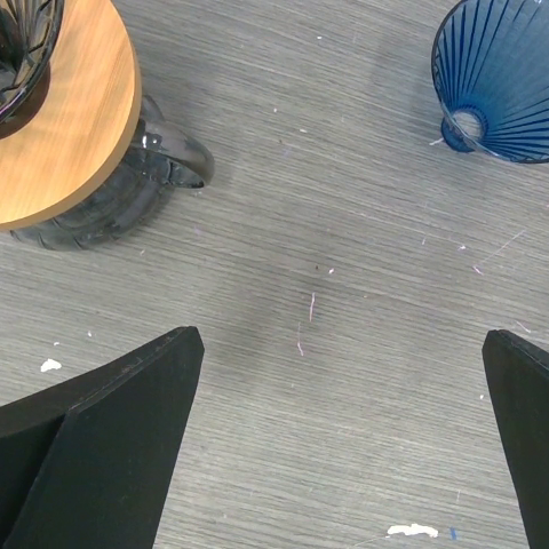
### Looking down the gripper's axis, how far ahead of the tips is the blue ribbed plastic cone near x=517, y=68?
19.6 centimeters

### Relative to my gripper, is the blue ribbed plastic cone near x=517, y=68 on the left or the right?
Right

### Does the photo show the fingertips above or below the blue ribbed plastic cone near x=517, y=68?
Below

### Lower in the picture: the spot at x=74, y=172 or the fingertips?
The fingertips

